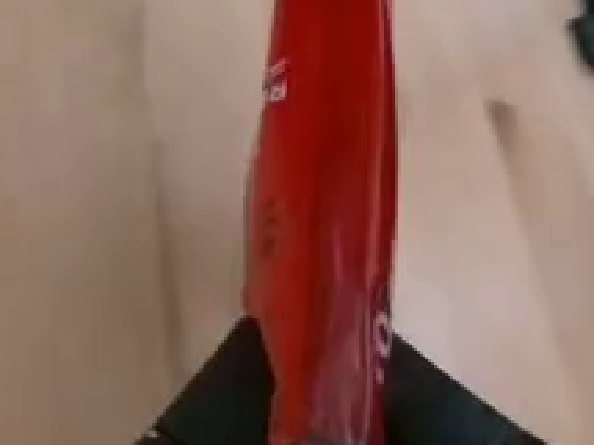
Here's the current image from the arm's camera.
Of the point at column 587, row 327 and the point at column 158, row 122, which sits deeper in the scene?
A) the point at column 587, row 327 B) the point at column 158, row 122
A) the point at column 587, row 327
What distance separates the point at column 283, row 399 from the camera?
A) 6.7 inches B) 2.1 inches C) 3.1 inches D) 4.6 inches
C) 3.1 inches
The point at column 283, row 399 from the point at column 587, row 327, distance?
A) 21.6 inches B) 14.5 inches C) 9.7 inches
C) 9.7 inches
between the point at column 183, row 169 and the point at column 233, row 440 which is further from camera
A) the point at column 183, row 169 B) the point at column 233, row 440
A) the point at column 183, row 169
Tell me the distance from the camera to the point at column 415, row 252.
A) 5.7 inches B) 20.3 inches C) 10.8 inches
C) 10.8 inches
